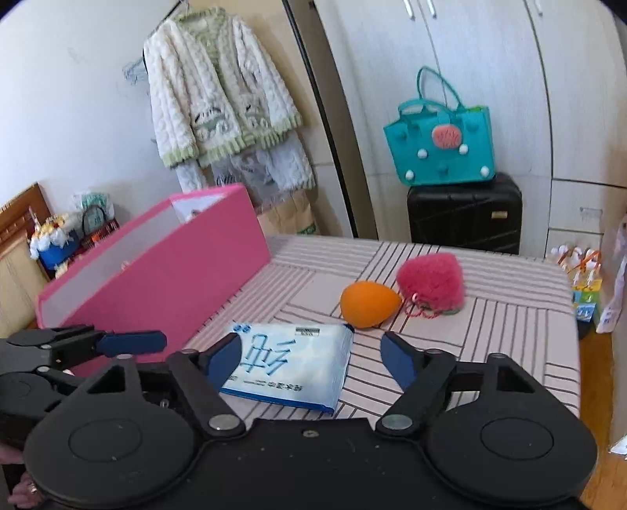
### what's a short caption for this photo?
robot gripper facing a cluttered bedroom table

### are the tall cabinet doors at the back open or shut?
the cabinet doors are shut.

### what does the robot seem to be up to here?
it looks like it's about to pick up small items from the table, maybe to put them in the box.

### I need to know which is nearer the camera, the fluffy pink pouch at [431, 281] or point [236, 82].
the fluffy pink pouch at [431, 281]

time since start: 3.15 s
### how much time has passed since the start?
3.15 s

